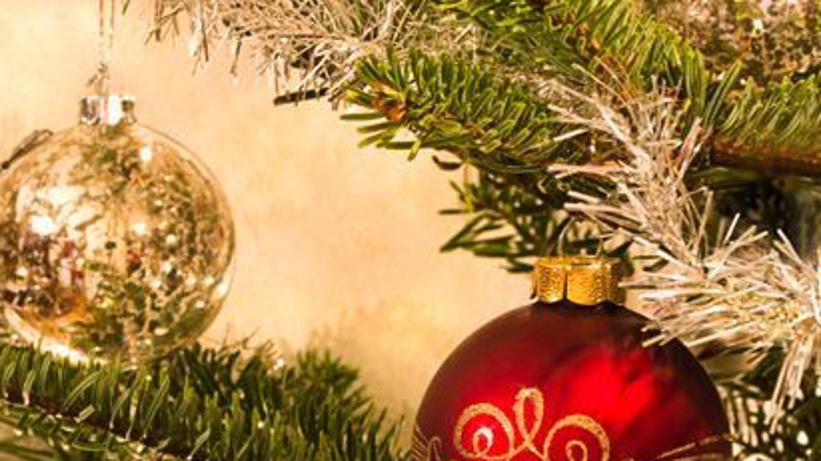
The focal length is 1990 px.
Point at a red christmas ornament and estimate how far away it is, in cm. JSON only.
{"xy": [570, 450], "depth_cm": 40.6}
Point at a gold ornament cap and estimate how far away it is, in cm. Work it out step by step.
Position in the image: (576, 280)
Edges: (534, 278), (618, 280)
Apparent span = √((618 - 534)² + (280 - 278)²) = 84 px
Real span ≈ 1.8 cm
Distance = focal length · real span / apparent span = 1990 · 1.8 / 84 = 42.6 cm
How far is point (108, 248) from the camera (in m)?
0.543
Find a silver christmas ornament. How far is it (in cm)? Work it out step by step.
Position in the image: (106, 240)
Edges: (12, 156), (204, 328)
Apparent span = √((204 - 12)² + (328 - 156)²) = 258 px
Real span ≈ 7.1 cm
Distance = focal length · real span / apparent span = 1990 · 7.1 / 258 = 54.8 cm
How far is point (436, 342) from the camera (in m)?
0.744
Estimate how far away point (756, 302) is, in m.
0.386
